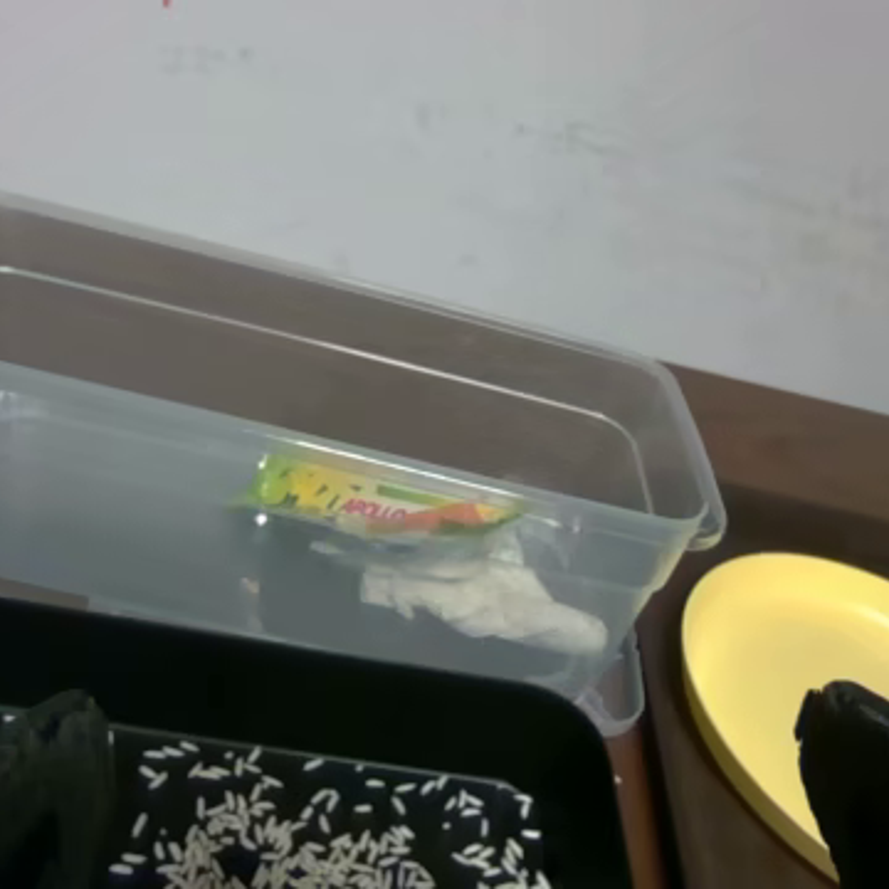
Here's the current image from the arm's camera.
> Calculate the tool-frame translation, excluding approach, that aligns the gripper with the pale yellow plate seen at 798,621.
Right 0.168 meters, down 0.173 meters.
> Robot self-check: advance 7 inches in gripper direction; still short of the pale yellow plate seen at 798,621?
Yes.
